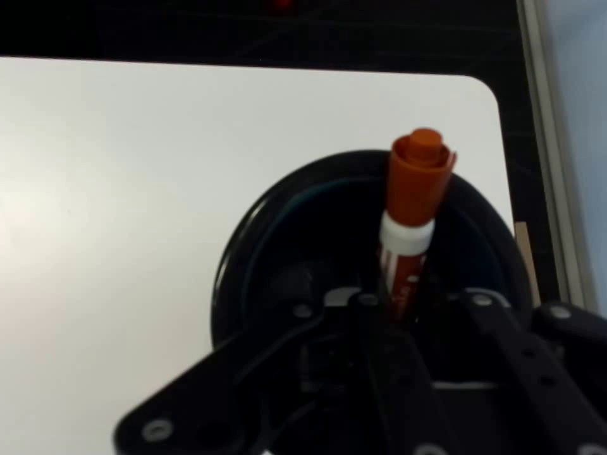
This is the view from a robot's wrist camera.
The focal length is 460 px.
From this vantage point, how far off is point column 112, row 65 in inches?
Answer:
Approximately 9.1 inches.
Estimate how far point column 112, row 65 lies from point column 561, row 342 in the physical scene. I need it in inches.
Answer:
approx 8.8 inches
What distance is point column 148, row 307 from the camera at in inches?
Answer:
Approximately 8.4 inches.
Give me the depth of point column 167, row 237. I need it in inches.
Answer:
Roughly 8.7 inches.
In this picture, how far from the camera is point column 261, row 185 in inches?
Answer:
I'd estimate 9.2 inches.
Is point column 547, row 134 nearer to the camera than point column 561, row 342, or the other way round?
Answer:
Point column 561, row 342 sits closer.
